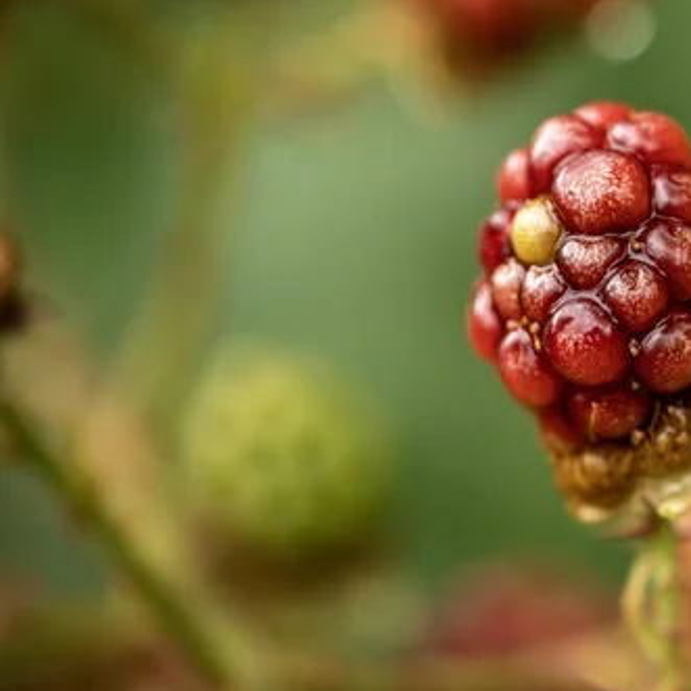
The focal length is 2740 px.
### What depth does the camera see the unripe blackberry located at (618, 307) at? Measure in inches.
It's 4.8 in away.

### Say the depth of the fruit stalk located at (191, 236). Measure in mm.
Its depth is about 164 mm.

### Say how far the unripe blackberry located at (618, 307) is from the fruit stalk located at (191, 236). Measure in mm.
The distance is about 50 mm.

